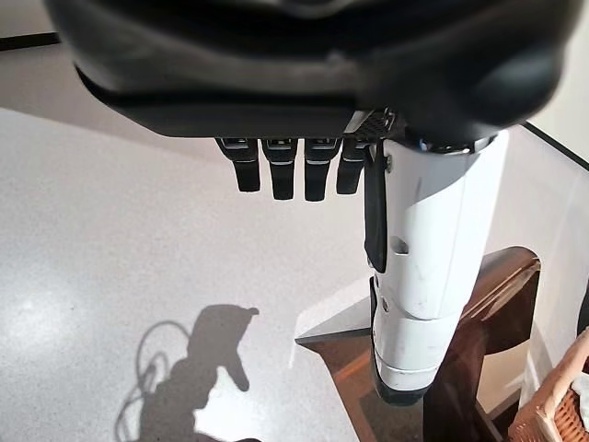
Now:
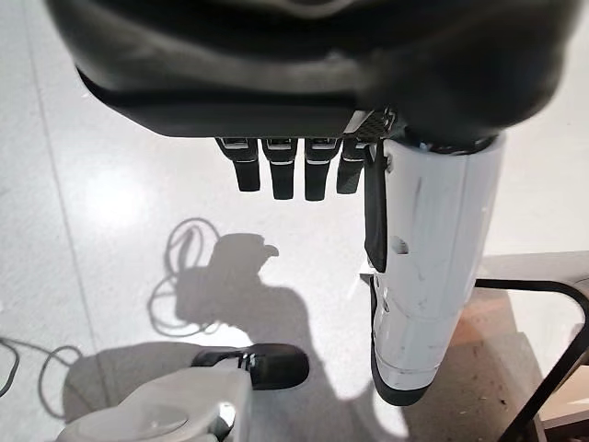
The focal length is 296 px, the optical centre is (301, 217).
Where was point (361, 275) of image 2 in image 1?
[296, 341]
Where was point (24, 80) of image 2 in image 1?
out of view
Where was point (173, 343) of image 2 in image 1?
out of view
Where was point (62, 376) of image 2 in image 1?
out of view
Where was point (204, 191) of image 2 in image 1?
[126, 310]
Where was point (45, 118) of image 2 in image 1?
out of view
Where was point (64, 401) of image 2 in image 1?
out of view
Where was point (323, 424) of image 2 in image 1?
out of view
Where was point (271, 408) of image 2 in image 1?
out of view
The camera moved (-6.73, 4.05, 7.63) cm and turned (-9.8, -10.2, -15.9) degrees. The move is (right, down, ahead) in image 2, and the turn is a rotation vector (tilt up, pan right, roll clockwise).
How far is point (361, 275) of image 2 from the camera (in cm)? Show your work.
In image 1: (296, 341)
Lens distortion: small
Without the rotation = (296, 341) rotated by (9.8, 10.2, 15.9) degrees = (322, 287)
Parallax in x = 322 - 361 = -39 px
Pixels from centre = 322 - 301 = 21 px
Depth = (focal length * move right - pixels from centre * move ahead) / parallax = (296 * (-6.73) - 21 * 7.63) / (-39) = (-1992.08 - 160.23) / (-39) = -2152.31 / (-39) = 55.2 cm
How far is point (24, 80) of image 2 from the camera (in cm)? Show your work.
In image 1: out of view, so can't triangulate
Estimated depth ~ 54.7 cm
